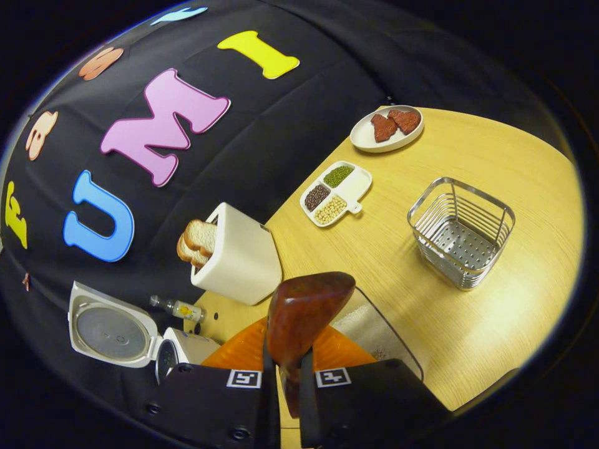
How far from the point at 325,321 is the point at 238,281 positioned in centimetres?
31.1

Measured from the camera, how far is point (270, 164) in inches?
23.67

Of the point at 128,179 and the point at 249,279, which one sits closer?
the point at 249,279

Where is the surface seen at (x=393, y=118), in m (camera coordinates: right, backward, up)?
(0.240, -0.392, 0.300)

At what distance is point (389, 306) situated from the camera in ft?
0.759

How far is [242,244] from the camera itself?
1.184ft

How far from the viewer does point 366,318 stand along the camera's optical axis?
23.7cm

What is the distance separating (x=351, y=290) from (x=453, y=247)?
0.225 m

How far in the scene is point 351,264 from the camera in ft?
1.057

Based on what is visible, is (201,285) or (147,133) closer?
(201,285)

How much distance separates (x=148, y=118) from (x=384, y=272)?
0.717m

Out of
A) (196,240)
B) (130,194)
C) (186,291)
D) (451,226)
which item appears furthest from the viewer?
(186,291)

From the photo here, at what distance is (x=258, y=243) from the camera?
411 millimetres

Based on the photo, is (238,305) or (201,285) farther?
(238,305)

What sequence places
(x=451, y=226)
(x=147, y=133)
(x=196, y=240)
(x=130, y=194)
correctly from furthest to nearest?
(x=130, y=194) > (x=147, y=133) > (x=196, y=240) > (x=451, y=226)

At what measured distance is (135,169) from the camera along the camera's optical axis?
426mm

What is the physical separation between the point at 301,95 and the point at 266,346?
2.348 ft

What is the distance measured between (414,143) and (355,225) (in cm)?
24.6

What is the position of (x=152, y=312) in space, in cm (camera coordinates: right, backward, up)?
(-61.7, -60.0, -42.2)

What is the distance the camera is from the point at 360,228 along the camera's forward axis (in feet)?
1.145

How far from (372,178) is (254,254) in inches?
11.66

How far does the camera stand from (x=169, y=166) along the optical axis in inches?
18.70

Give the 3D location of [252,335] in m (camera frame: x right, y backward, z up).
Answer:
(-0.027, -0.100, -0.075)
